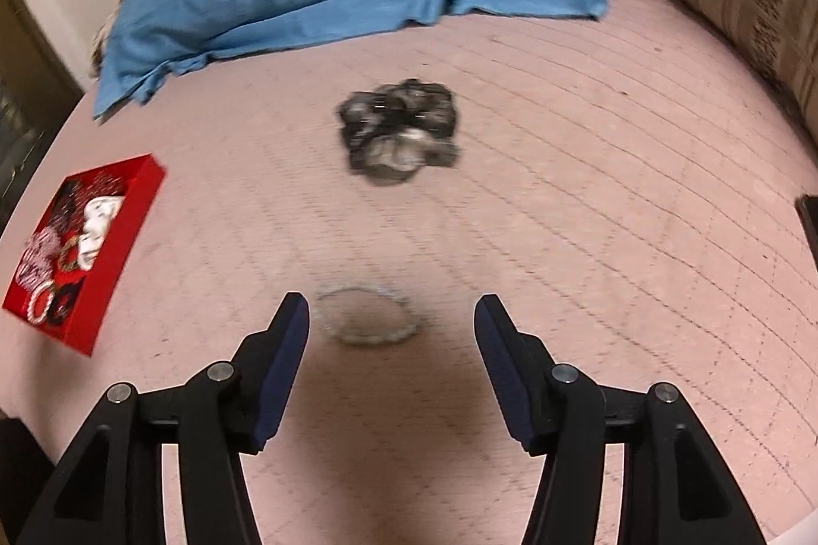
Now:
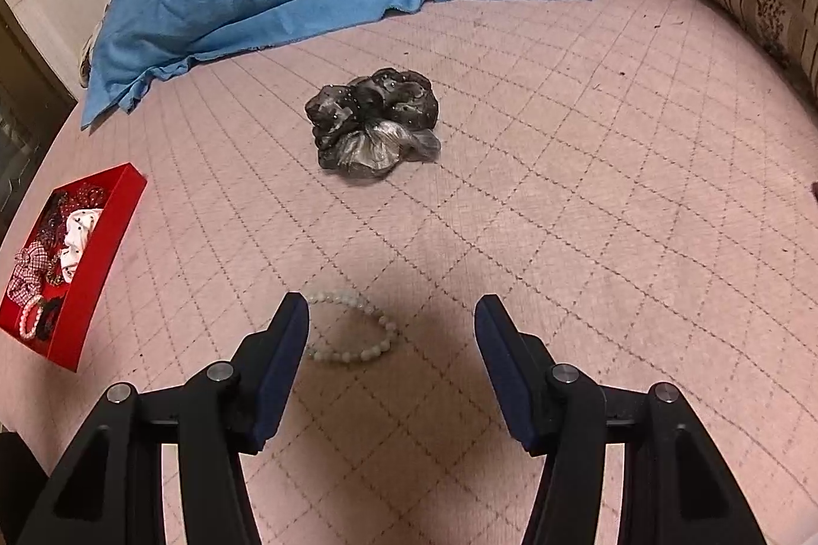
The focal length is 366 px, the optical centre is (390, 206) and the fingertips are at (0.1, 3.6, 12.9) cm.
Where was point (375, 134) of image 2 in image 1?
[400, 139]
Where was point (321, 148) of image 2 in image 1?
[349, 150]
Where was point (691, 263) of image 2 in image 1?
[680, 264]
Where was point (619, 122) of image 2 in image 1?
[619, 138]
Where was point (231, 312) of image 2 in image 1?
[260, 299]
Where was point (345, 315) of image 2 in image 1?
[373, 302]
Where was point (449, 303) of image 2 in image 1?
[468, 292]
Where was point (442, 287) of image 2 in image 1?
[462, 278]
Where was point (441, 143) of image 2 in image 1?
[460, 150]
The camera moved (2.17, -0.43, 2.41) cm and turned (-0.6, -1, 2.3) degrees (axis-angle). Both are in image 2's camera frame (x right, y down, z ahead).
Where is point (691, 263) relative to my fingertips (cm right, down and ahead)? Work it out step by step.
Same point in image 1: (680, 264)
Lens distortion: too large to triangulate
Depth ≈ 15.4 cm
Right of the camera ≈ 17.2 cm
Down from the camera ≈ 3.2 cm
From the fingertips = (right, down, depth) - fingertips = (17.2, 3.2, 15.4) - (0.1, 3.6, 12.9) = (17.1, -0.4, 2.5) cm
Is that point where the fingertips would close? no
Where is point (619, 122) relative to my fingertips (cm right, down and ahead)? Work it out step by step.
Same point in image 1: (619, 138)
Lens distortion: too large to triangulate
Depth ≈ 22.7 cm
Right of the camera ≈ 17.0 cm
Down from the camera ≈ -6.3 cm
From the fingertips = (right, down, depth) - fingertips = (17.0, -6.3, 22.7) - (0.1, 3.6, 12.9) = (16.9, -9.9, 9.8) cm
Is that point where the fingertips would close? no
